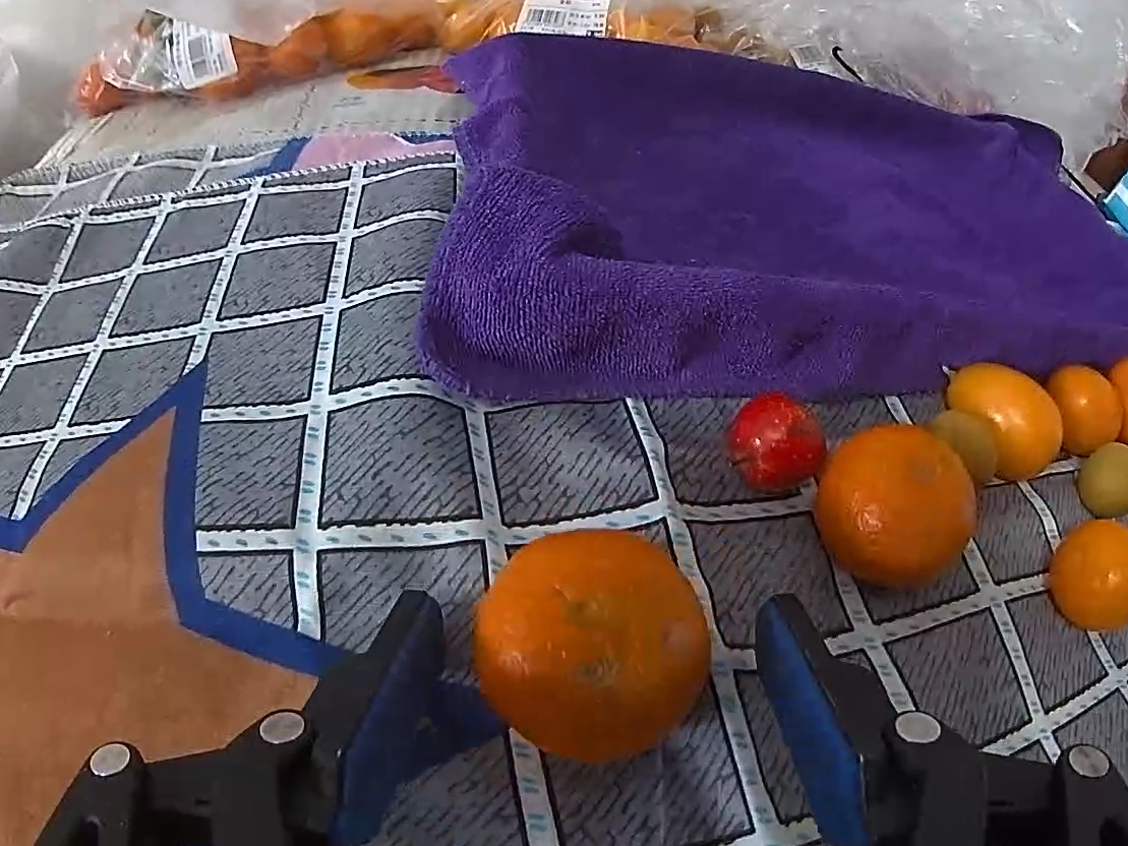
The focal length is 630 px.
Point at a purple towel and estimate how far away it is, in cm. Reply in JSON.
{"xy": [763, 248], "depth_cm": 21.5}
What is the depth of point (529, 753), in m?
0.105
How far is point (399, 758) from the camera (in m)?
0.083
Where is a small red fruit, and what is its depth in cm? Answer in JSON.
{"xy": [775, 441], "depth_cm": 14.3}
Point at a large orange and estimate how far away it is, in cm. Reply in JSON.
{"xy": [592, 645], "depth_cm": 9.5}
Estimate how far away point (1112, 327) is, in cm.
18.0
